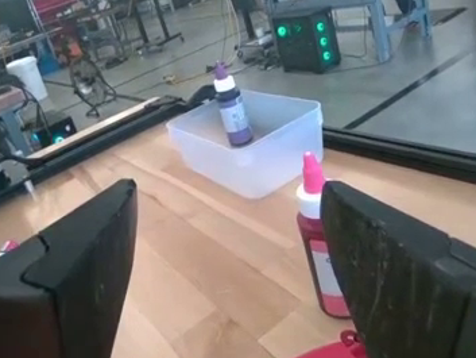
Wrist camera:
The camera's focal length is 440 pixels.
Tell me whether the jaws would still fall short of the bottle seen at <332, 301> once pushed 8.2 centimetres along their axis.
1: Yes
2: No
1
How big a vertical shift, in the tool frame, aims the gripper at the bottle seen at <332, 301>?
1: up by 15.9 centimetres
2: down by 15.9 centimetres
2
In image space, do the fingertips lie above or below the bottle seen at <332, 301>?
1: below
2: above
2
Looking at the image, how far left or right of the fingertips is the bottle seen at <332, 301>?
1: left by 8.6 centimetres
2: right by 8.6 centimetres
2
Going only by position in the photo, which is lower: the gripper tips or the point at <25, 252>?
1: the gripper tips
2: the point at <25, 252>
2
